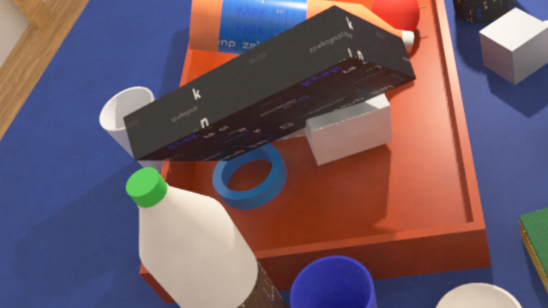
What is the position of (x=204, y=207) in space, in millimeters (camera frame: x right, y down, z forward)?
(-60, 46, 563)

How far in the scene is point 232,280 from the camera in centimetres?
58.4

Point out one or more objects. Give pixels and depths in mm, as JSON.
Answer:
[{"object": "cup", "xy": [337, 305], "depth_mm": 725}, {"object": "bottle", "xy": [214, 277], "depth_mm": 567}]

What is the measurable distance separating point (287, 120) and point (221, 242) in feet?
0.885

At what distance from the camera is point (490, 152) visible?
2.692 feet

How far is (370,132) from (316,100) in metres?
0.127

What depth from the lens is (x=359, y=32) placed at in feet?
2.184

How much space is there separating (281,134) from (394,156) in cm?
15.2

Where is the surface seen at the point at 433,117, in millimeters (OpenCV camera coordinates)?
(214, -49, 885)

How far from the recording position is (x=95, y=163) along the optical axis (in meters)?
1.063

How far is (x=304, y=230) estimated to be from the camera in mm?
831

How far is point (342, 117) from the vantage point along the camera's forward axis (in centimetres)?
81.3

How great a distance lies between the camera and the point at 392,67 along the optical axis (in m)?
0.719

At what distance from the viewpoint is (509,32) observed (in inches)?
33.85
